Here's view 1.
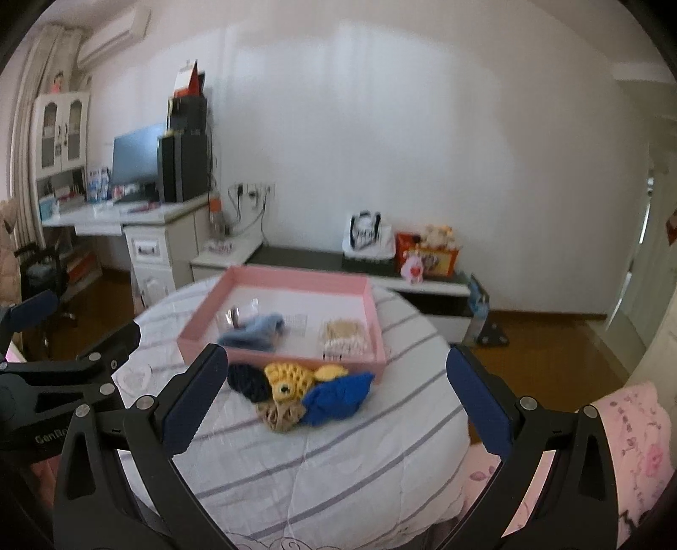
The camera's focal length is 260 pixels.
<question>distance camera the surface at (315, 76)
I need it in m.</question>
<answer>about 1.18 m</answer>
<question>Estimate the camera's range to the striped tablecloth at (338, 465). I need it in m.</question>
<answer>about 0.22 m</answer>
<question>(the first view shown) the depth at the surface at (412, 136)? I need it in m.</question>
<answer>about 1.29 m</answer>
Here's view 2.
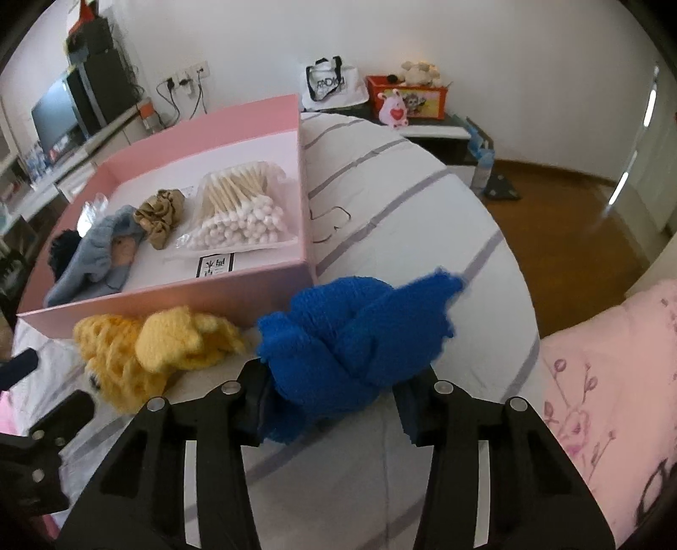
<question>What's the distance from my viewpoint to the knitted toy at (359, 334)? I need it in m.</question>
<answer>about 0.07 m</answer>
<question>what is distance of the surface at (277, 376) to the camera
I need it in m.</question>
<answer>about 0.08 m</answer>
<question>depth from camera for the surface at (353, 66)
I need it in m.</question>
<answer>about 0.86 m</answer>
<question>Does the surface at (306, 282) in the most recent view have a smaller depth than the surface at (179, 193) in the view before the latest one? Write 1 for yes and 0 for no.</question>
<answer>1</answer>
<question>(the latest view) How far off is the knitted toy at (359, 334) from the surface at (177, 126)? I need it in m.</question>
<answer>about 0.32 m</answer>
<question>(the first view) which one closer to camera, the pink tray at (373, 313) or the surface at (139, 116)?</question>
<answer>the pink tray at (373, 313)</answer>
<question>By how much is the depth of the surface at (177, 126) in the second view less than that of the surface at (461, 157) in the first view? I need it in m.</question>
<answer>1.07 m</answer>
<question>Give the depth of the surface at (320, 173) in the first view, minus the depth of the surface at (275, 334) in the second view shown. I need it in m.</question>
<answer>1.35 m</answer>
